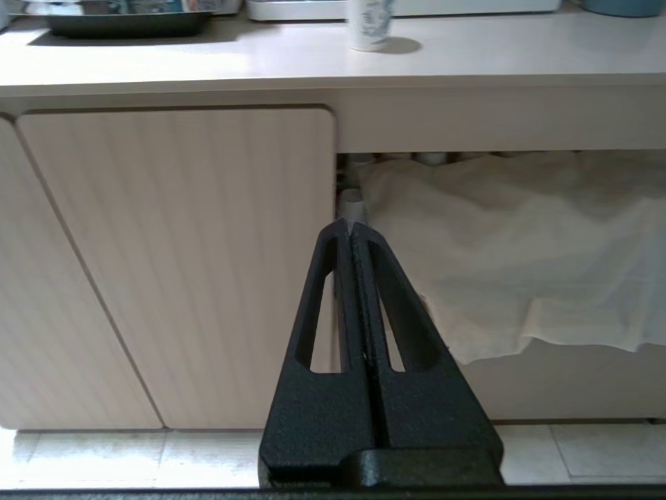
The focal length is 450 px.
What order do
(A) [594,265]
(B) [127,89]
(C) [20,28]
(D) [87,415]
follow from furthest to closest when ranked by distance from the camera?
1. (D) [87,415]
2. (A) [594,265]
3. (C) [20,28]
4. (B) [127,89]

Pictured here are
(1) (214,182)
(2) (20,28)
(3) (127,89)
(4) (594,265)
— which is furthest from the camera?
(4) (594,265)

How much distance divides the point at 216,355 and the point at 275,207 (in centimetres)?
39.1

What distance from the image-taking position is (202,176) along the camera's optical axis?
613 millimetres

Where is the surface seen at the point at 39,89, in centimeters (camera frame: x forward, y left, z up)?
(53.2, 35.8, 19.6)

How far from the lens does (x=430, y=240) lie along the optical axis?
858mm

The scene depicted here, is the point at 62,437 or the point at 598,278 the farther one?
the point at 62,437

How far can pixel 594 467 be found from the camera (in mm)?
1085

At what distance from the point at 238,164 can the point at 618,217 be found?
686mm

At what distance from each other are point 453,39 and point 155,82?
16.08 inches

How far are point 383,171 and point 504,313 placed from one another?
36.5 cm

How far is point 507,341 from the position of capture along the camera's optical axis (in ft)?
2.896

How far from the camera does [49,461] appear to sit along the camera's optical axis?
106.1 centimetres

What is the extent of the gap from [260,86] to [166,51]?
17.5 centimetres

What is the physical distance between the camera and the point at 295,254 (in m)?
0.712

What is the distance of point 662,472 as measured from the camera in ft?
3.541

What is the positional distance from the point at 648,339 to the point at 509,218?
0.366 m

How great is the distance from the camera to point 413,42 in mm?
636

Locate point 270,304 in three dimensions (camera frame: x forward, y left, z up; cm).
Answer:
(79.0, 11.2, -9.6)

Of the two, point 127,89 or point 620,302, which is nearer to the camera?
point 127,89

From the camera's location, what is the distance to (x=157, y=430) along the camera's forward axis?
1.112m

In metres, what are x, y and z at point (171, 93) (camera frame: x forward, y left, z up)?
(0.542, 0.198, 0.191)

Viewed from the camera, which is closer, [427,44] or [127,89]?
[127,89]
